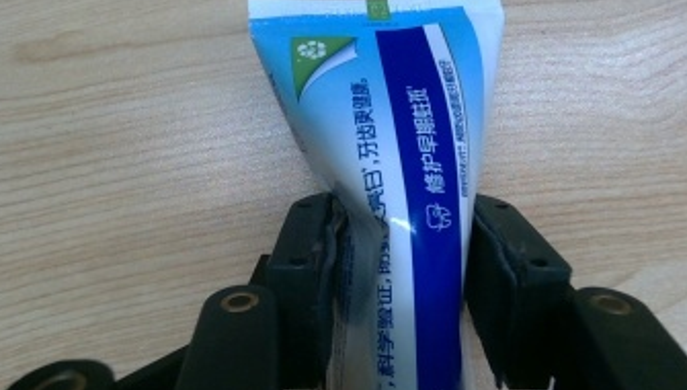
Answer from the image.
Pixel (507, 23) lies at roughly 0.12 metres from the camera.
Compared with pixel (509, 220), pixel (548, 167) is farther from the lens by 0.03 metres.
The distance from the camera to pixel (236, 11) is 0.13 metres.
Looking through the camera, pixel (181, 200) is about 0.12 metres away.
Of pixel (536, 249) and pixel (124, 167), the camera is closer to pixel (536, 249).
From pixel (548, 167) to pixel (181, 200) it is 0.10 metres.
